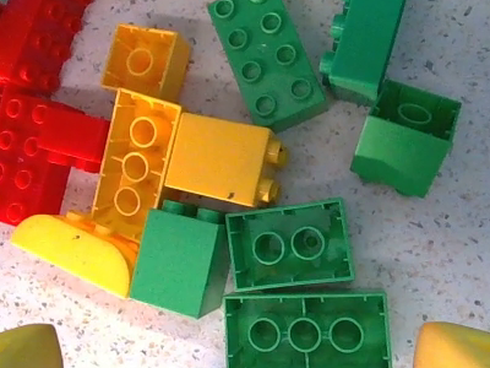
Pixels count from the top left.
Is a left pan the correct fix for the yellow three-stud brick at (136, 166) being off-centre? yes
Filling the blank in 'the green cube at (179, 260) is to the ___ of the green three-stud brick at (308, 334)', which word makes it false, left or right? right
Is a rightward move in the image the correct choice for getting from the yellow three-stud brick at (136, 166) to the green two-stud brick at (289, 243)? yes
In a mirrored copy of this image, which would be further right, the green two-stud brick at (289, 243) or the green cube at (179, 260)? the green cube
